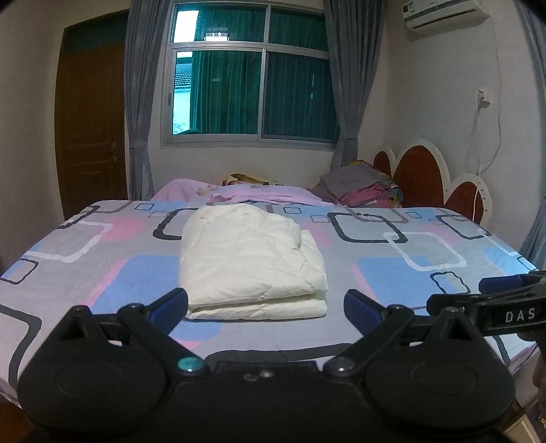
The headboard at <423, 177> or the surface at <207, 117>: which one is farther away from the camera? the surface at <207, 117>
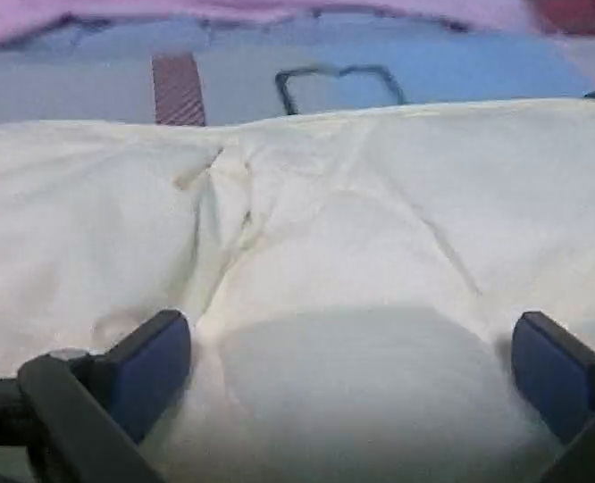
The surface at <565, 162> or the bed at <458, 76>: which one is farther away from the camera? the bed at <458, 76>
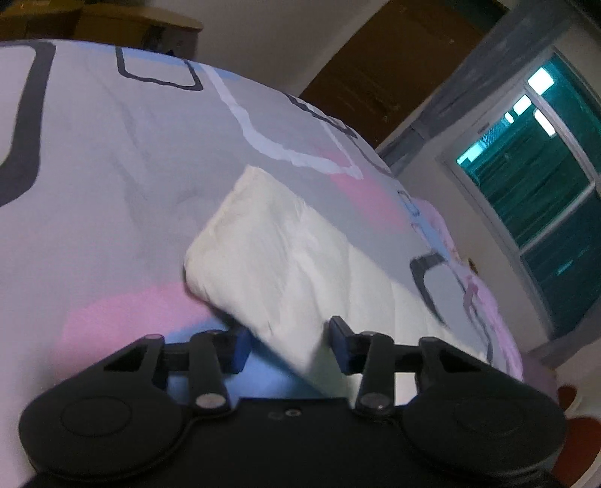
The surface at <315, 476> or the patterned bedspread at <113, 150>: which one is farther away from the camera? the patterned bedspread at <113, 150>
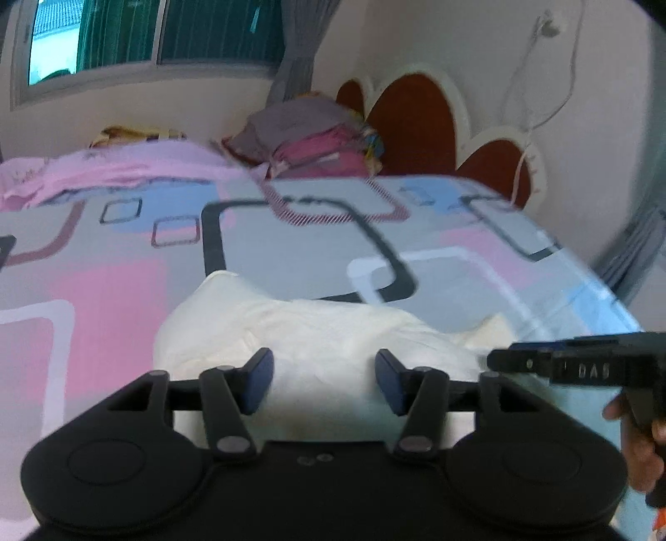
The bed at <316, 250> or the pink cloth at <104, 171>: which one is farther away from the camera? the pink cloth
